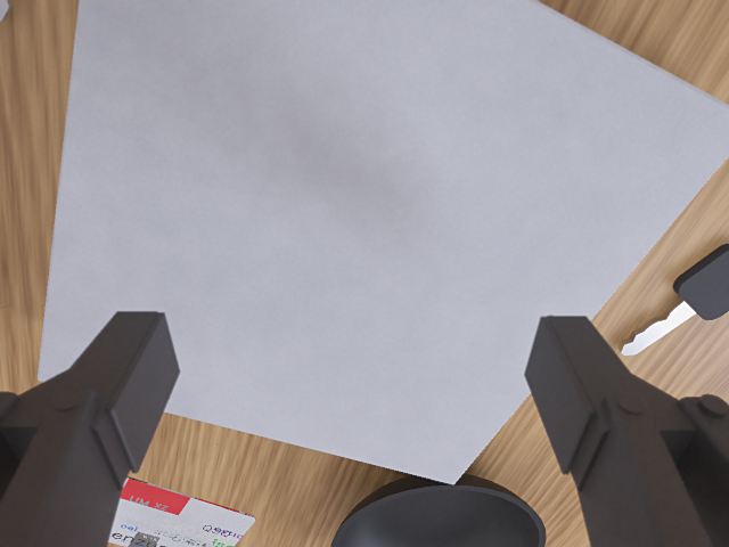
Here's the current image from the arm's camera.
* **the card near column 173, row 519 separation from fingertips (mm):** 178
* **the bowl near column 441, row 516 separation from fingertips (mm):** 158
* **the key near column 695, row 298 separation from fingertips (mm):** 129
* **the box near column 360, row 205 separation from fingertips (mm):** 35
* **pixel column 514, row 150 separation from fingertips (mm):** 61
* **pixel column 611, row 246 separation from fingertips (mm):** 76
